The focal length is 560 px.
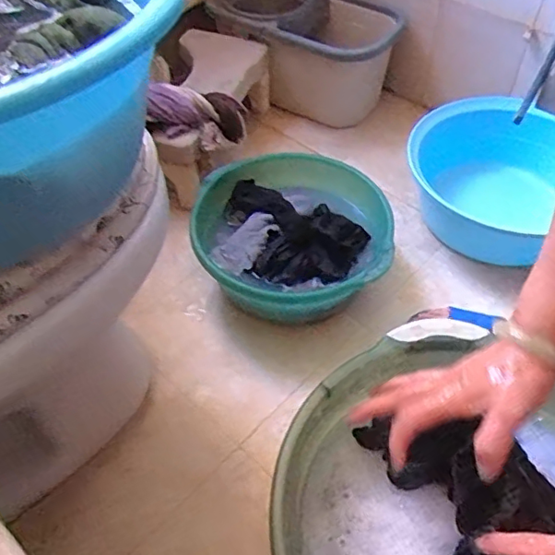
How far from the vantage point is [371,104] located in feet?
4.330

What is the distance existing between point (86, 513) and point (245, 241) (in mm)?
482

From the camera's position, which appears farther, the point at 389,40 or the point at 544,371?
the point at 389,40

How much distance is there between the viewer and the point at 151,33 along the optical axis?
385mm

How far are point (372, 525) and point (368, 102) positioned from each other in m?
1.053

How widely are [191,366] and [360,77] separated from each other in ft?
2.581

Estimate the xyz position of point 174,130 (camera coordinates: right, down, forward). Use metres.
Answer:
(-0.186, -0.266, 1.011)

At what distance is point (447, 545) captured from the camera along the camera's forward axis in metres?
0.445

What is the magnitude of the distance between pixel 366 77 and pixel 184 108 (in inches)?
19.35

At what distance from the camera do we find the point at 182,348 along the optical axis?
0.933 meters

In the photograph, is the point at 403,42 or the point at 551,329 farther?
the point at 403,42

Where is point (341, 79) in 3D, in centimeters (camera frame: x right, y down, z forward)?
(14.6, -45.2, 128.4)

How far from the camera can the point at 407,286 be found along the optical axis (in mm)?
1004

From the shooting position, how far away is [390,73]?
51.79 inches

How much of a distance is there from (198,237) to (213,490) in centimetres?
41.2

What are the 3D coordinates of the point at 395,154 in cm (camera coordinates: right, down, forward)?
(26.8, -28.1, 128.8)

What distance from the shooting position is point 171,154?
1.014 m

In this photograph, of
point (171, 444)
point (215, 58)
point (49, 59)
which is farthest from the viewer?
point (215, 58)

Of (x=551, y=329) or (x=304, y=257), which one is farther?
(x=304, y=257)

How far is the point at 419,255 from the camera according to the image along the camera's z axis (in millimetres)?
1073

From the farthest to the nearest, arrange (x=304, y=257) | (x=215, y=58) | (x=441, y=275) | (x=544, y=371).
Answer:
(x=215, y=58), (x=441, y=275), (x=304, y=257), (x=544, y=371)

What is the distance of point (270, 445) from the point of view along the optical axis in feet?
2.738

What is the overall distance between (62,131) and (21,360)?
23.1 centimetres
